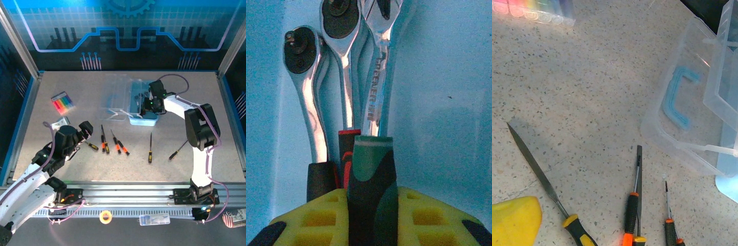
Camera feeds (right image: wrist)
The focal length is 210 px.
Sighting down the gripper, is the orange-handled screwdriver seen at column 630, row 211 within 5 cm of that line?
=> No.
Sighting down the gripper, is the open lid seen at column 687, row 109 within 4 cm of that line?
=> No.
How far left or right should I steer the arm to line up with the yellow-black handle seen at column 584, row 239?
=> 6.1 cm left.
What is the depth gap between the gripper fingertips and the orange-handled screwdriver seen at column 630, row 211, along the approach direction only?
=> 11.3 cm.
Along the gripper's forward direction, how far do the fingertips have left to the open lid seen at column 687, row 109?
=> 29.3 cm.
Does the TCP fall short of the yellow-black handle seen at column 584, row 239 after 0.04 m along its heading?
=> Yes.
